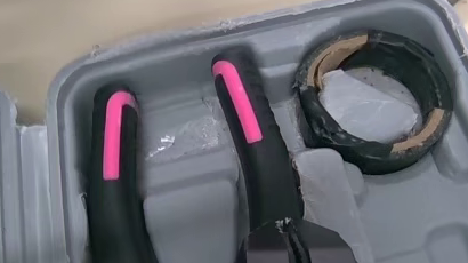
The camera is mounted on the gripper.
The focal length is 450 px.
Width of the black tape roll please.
4.3 centimetres.
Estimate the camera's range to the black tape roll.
13.5 centimetres.
